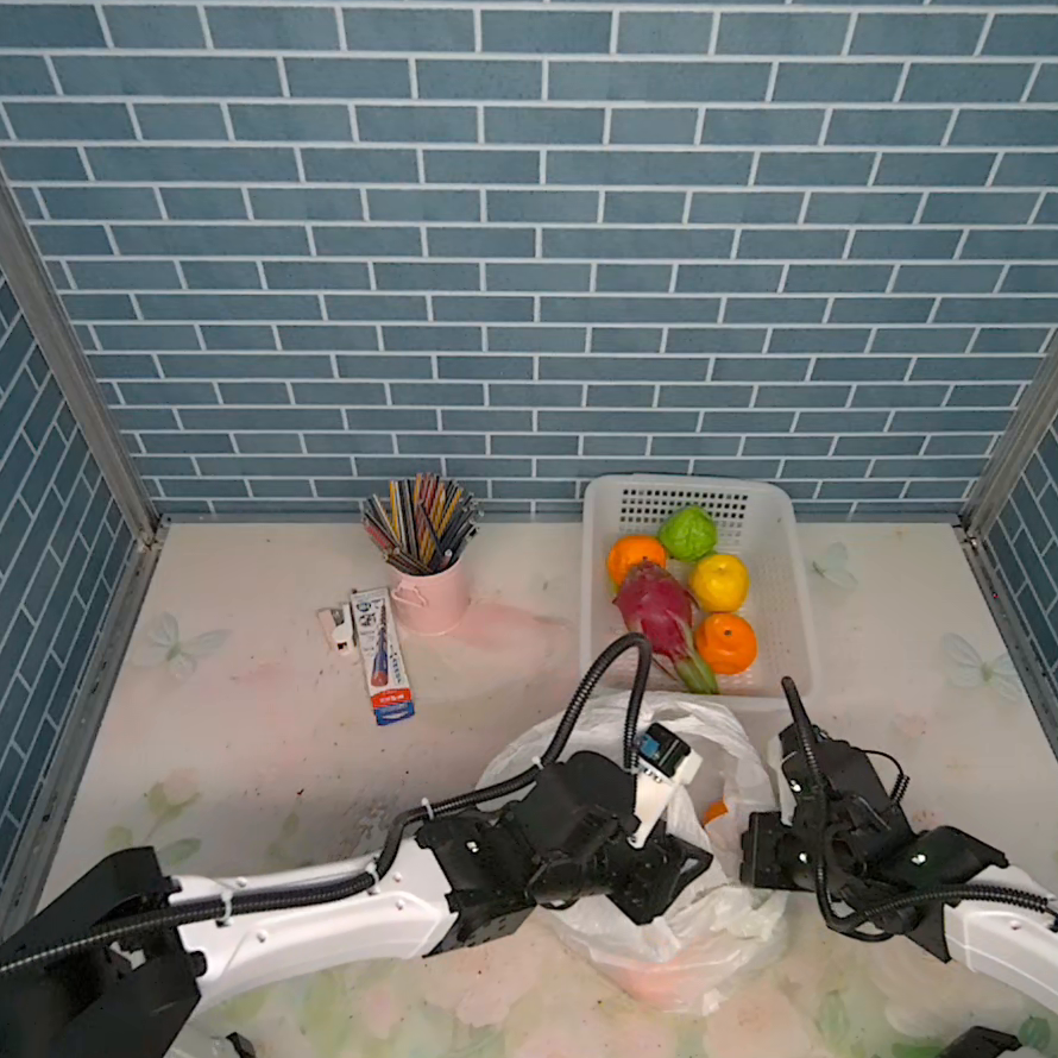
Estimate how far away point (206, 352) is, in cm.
106.2
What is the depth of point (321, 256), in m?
0.971
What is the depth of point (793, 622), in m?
1.017
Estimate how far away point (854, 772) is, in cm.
65.7
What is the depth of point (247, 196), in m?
0.919
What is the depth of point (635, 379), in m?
1.099
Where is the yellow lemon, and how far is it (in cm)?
(719, 579), 108.0 cm
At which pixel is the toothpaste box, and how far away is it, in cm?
(380, 646), 107.9 cm
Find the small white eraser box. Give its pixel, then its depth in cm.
(338, 631), 108.2 cm
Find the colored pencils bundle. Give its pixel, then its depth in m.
(420, 523), 1.055 m
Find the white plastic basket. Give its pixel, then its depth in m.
(756, 521), 1.161 m
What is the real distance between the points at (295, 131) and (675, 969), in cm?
87.4
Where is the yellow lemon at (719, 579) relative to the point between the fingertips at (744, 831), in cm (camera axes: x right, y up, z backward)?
2.1, 25.5, -21.1
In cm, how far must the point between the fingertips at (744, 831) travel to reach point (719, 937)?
11.2
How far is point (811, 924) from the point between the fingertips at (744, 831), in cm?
11.8
